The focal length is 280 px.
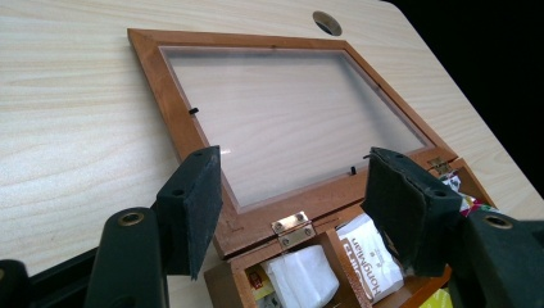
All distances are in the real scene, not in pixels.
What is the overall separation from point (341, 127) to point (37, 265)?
0.864 ft

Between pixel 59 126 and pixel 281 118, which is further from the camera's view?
pixel 281 118

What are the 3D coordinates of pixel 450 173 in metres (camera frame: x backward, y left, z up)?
(-0.259, -0.167, -0.018)

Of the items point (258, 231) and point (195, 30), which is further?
point (195, 30)

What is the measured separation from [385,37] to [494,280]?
48.0 centimetres

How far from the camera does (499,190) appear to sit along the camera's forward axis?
1.259 feet

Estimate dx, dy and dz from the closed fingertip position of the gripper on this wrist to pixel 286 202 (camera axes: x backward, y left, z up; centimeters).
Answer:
(-5.4, 0.1, -2.1)

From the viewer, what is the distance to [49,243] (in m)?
0.147

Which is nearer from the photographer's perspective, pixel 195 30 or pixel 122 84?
pixel 122 84

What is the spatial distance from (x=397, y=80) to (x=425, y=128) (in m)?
0.143

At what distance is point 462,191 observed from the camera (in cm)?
27.3

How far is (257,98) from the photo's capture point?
26.4cm

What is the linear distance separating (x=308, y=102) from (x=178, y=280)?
206 millimetres

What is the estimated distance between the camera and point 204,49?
10.23 inches

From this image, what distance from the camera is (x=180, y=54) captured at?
24.6 centimetres

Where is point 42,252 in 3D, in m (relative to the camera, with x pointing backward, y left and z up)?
(-0.144, 0.120, -0.051)

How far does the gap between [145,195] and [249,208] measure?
0.237ft

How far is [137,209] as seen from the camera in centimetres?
7.0

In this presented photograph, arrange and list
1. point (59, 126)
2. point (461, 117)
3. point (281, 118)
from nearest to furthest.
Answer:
point (59, 126), point (281, 118), point (461, 117)

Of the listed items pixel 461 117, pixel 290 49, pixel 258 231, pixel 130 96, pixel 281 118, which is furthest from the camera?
pixel 461 117

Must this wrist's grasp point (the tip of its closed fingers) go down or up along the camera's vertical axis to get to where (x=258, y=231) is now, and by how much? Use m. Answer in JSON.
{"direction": "down", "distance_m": 0.034}

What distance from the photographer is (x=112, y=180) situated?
17.5 centimetres

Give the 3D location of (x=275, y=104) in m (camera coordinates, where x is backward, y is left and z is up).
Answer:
(-0.270, -0.003, 0.048)

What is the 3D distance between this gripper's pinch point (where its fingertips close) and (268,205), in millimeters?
55

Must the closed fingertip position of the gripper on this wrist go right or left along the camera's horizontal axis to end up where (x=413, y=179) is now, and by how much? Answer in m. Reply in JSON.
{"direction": "right", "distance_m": 0.031}

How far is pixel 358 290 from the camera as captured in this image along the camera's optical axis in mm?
156

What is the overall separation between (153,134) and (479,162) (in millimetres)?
429
